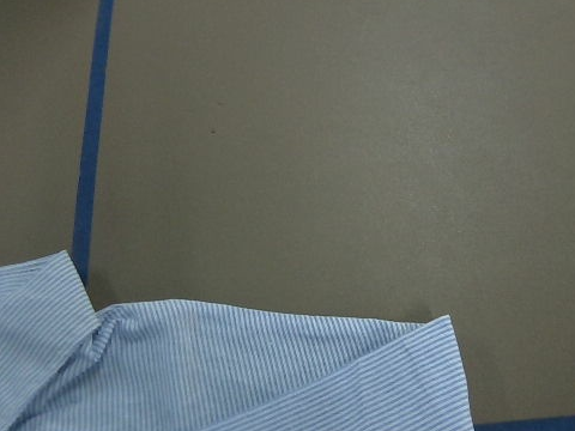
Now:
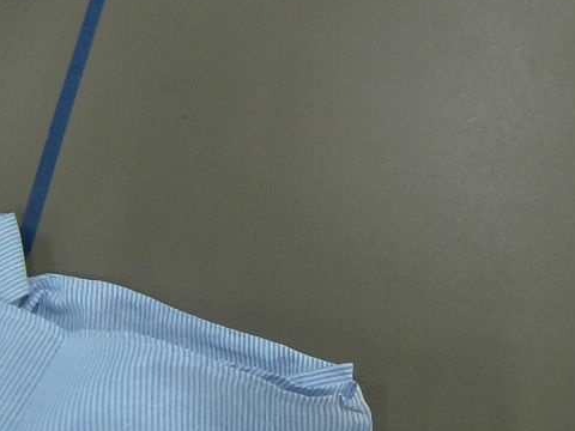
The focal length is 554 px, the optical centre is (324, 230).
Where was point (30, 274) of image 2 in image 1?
[96, 308]
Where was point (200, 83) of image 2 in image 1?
[223, 99]
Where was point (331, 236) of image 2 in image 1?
[387, 211]
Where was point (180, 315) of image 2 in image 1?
[262, 314]
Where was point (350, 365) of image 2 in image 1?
[446, 317]
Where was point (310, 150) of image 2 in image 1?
[345, 139]
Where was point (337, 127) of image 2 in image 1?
[363, 115]
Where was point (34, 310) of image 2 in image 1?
[109, 342]
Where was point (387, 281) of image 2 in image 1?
[451, 241]
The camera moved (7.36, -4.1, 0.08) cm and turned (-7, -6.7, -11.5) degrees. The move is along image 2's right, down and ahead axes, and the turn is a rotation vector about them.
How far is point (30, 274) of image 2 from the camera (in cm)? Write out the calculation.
In image 1: (96, 308)
Lens distortion: small
Without the rotation = (96, 308) rotated by (7, 6.7, 11.5) degrees = (165, 200)
Parallax in x = 165 - 30 = 135 px
Pixels from centre = 165 - 324 = -159 px
Depth = (focal length * move right - pixels from centre * move ahead) / parallax = (554 * 7.36 - (-159) * 0.08) / 135 = (4077.44 - (-12.72)) / 135 = 4090.16 / 135 = 30.3 cm
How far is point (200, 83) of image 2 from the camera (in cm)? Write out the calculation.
In image 1: (223, 99)
Lens distortion: small
Without the rotation = (223, 99) rotated by (7, 6.7, 11.5) degrees = (322, 16)
Parallax in x = 322 - 200 = 122 px
Pixels from centre = 322 - 324 = -2 px
Depth = (focal length * move right - pixels from centre * move ahead) / parallax = (554 * 7.36 - (-2) * 0.08) / 122 = (4077.44 - (-0.16)) / 122 = 4077.6 / 122 = 33.4 cm
